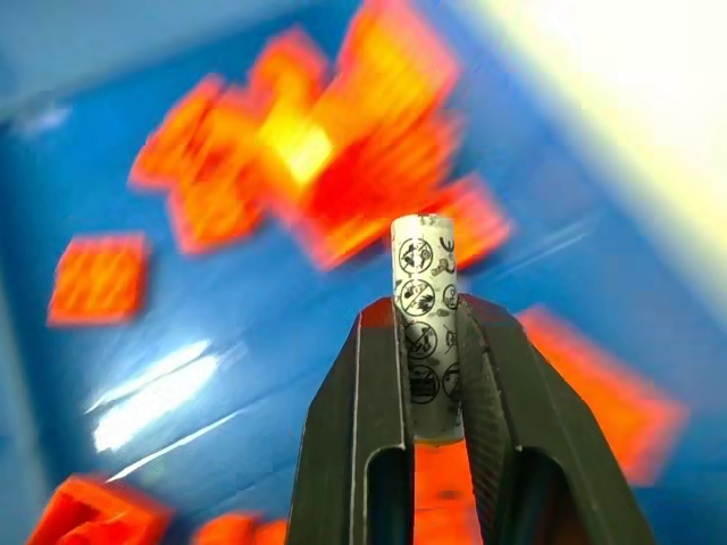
Q1. Depth reading at the spot at pixel (x=289, y=56) (mm)? Number only.
A1. 212

Q2. What distance is the spot at pixel (x=201, y=183) from the camera at (mm)? Number only.
A2. 190

Q3. How far is the spot at pixel (x=548, y=241) from where the picture was taken (mm)? Number only.
A3. 173

Q4. depth of the spot at pixel (x=416, y=127)
(in mm) Number only.
A4. 184

Q5. Range to the spot at pixel (x=27, y=441) (mm)? Number only.
A5. 150

Q6. distance from camera to the spot at pixel (x=147, y=341) (mm)? Number only.
A6. 167

